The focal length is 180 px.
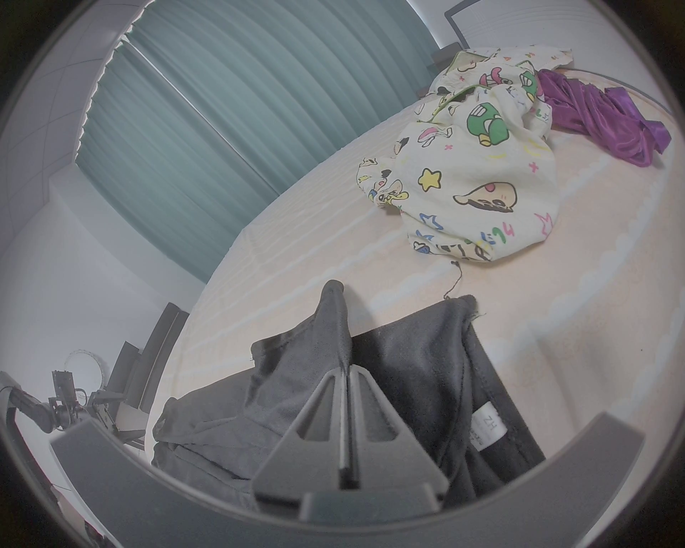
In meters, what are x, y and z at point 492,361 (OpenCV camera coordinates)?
(0.089, 0.051, 0.085)

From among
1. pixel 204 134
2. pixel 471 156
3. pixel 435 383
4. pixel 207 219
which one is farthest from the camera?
pixel 207 219

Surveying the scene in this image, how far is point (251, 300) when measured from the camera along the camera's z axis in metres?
0.34

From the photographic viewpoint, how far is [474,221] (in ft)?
0.35

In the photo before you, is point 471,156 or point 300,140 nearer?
point 471,156

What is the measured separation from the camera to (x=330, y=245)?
0.28 m

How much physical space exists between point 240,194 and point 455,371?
6.065 ft

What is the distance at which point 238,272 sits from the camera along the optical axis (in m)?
0.55

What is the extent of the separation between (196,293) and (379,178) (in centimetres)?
277.7

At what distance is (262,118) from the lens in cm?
103.6

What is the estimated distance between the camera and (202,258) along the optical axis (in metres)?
2.02

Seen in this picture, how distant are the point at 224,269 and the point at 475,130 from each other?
3.074ft

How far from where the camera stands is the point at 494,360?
84 mm

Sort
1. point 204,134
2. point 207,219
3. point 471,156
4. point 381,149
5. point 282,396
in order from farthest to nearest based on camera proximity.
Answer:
point 207,219
point 204,134
point 381,149
point 282,396
point 471,156

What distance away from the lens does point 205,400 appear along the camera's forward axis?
0.20 m

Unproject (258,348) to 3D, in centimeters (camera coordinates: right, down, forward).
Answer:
(-9.7, 8.5, 19.4)

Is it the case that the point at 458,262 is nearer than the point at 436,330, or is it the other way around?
the point at 436,330

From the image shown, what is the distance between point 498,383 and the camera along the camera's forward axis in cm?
7.4

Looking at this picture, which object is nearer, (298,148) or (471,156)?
(471,156)

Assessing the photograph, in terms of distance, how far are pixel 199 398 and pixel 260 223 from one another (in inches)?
33.93

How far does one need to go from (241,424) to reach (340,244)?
252mm

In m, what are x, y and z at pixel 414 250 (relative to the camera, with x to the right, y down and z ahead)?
(0.070, -0.022, 0.174)

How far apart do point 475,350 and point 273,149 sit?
5.316ft
